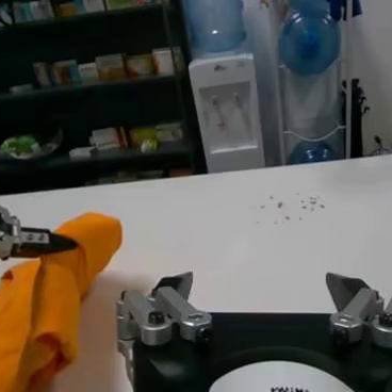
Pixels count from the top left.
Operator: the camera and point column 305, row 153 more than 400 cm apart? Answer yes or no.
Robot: No.
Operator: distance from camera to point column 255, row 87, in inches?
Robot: ~62.3 in.
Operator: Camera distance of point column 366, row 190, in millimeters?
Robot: ~567 mm.
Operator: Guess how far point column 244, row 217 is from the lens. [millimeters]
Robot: ~573 mm.
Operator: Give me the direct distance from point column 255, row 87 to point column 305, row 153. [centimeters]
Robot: ~46.3 cm.
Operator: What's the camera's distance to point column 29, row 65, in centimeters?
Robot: ~208.6 cm.
